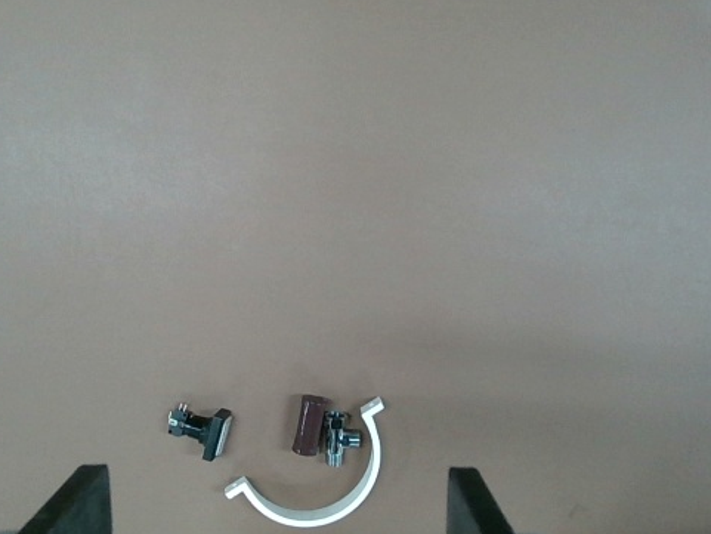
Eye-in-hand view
Question: Depth to pixel (333, 459), please. Roughly is fine.
Answer: 618 millimetres

Question: Report the depth value at pixel (0, 530). Roughly is fine.
Answer: 589 millimetres

Question: What depth does the camera see pixel (427, 24) at? Roughly is fine.
Answer: 620 millimetres

Question: What depth would a depth sensor at the camera report for pixel (176, 105)? Roughly is fine.
Answer: 590 millimetres

Question: What's the range from the camera to pixel (566, 423)? Roughly is fine.
Answer: 668 millimetres

Question: Estimate how far pixel (566, 423) lies from pixel (427, 24) in the physical scene. Roughly is fine.
Answer: 470 millimetres

Question: From the camera, how far is pixel (238, 290)? Roughly is fine.
Answer: 610 millimetres

